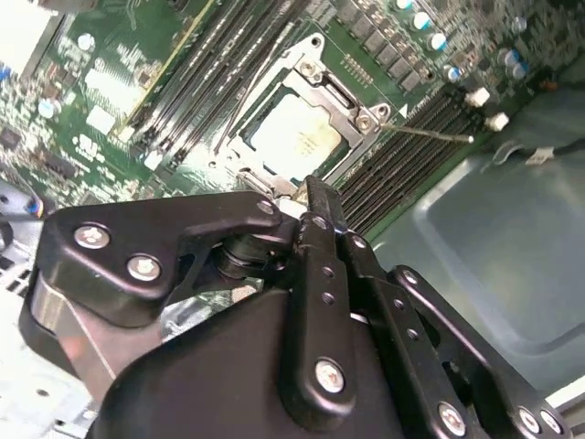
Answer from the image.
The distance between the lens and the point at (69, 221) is 70 mm.
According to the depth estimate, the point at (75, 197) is 238 mm from the camera.
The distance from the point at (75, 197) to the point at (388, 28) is 220 mm.
